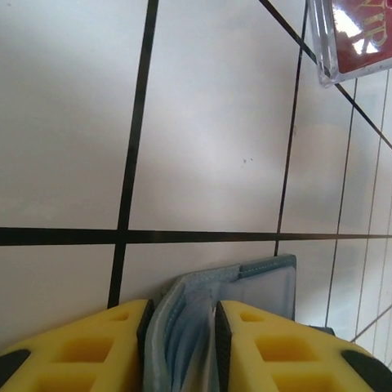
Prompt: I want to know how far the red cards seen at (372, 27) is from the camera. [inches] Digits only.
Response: 6.8

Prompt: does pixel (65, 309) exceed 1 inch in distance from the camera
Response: yep

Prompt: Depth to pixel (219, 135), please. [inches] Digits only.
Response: 4.8

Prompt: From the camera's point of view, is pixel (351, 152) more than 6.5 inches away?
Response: yep

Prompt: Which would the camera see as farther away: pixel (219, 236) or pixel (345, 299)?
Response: pixel (345, 299)

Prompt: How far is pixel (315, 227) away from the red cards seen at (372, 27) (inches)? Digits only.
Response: 4.5

